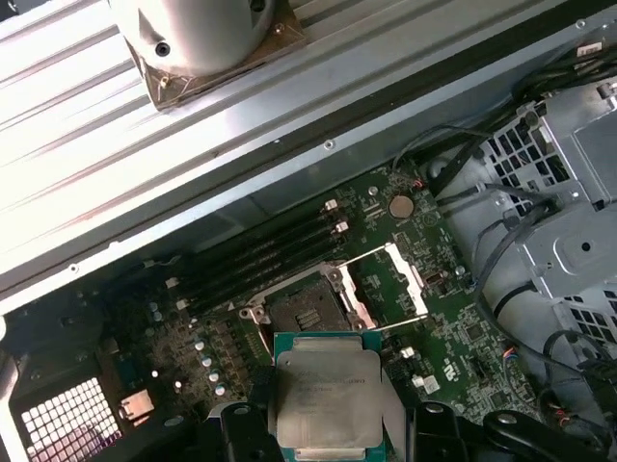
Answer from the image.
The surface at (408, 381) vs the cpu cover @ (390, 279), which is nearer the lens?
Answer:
the surface at (408, 381)
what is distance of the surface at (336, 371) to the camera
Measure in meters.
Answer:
0.157m
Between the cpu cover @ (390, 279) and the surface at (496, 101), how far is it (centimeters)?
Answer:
17.1cm
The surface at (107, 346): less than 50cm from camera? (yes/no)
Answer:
yes
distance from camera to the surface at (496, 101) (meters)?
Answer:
0.312m
